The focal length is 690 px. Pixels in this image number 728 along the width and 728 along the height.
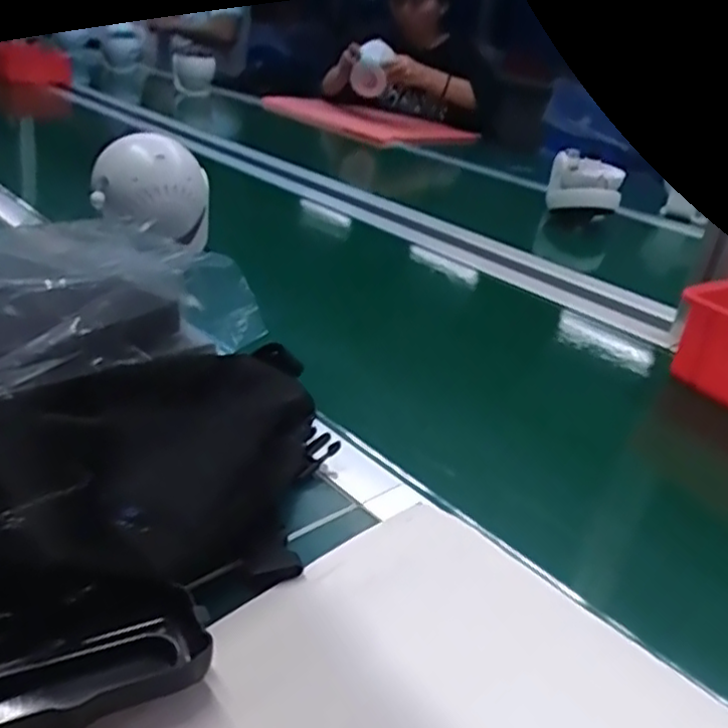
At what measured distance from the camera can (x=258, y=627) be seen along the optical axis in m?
0.338

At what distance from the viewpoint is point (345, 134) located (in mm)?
1603

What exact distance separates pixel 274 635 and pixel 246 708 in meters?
0.040

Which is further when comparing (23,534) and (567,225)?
(567,225)

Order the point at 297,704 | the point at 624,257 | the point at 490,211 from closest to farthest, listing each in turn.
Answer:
the point at 297,704
the point at 624,257
the point at 490,211

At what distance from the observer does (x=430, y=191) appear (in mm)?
1751

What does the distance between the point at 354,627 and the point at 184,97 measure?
1642 millimetres

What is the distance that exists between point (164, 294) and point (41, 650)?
23.5cm

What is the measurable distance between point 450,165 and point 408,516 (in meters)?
1.406

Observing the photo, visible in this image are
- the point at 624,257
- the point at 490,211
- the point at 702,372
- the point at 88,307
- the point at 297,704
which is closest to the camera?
the point at 297,704

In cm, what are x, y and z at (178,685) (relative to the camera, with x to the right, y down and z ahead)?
(-7.7, 13.4, 28.9)

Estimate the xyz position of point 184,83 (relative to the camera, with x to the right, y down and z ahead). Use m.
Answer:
(-0.444, -0.692, 1.711)

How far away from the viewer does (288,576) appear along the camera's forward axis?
1.206ft

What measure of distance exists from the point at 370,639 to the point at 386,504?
10.1 cm

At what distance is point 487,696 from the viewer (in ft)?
1.116

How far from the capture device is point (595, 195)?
105.9 cm

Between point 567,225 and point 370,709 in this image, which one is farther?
point 567,225

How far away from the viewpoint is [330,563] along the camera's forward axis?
383 millimetres

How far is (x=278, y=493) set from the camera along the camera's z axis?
0.399 meters

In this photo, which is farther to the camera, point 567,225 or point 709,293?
point 567,225

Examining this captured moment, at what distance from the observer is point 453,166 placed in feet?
5.598

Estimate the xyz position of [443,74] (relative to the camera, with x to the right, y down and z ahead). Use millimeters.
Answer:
(185, -669, 1603)

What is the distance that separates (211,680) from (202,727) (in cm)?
1.8
